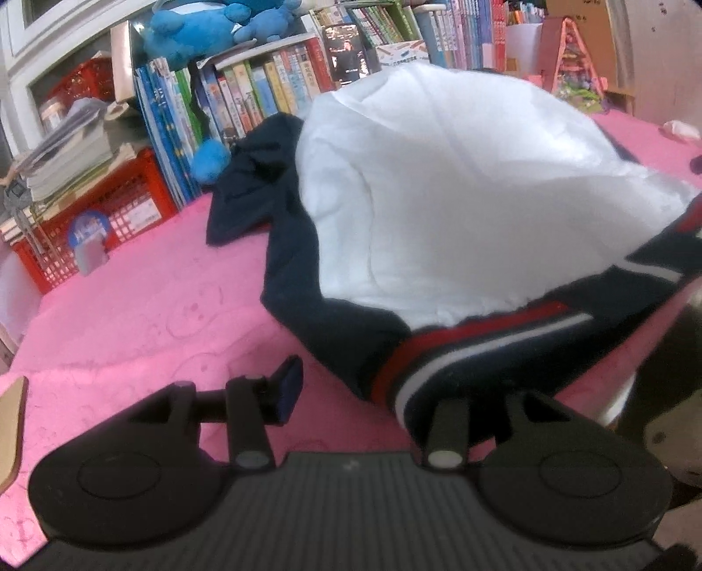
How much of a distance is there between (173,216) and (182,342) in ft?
1.23

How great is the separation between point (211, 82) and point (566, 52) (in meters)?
0.72

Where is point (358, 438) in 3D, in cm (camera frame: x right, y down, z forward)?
(0.4, 7.3, 14.3)

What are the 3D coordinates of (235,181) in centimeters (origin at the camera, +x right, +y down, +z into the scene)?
(-12.3, -11.2, 32.7)

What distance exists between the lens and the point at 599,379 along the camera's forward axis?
5.10 inches

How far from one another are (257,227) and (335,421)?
0.26 meters

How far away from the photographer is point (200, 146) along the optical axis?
48.2cm

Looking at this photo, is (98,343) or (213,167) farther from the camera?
(213,167)

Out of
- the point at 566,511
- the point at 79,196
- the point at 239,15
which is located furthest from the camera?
the point at 239,15

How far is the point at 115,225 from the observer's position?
1.578ft

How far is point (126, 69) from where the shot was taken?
363 mm

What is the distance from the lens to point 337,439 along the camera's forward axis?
0.15 metres

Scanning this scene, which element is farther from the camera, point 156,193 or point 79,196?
point 156,193

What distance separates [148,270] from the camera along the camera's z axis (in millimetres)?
369

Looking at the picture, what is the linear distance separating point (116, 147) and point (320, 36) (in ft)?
1.45

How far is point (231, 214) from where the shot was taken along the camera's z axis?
0.33 meters

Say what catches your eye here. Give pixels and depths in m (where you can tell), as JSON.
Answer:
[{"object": "blue plush toy", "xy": [192, 31], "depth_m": 0.393}, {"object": "dark sleeve", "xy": [249, 202], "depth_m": 0.328}, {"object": "jacket", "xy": [438, 211]}, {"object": "tabletop", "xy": [145, 307], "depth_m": 0.293}, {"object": "red basket", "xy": [127, 211], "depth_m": 0.479}]

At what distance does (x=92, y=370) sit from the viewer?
23.0cm
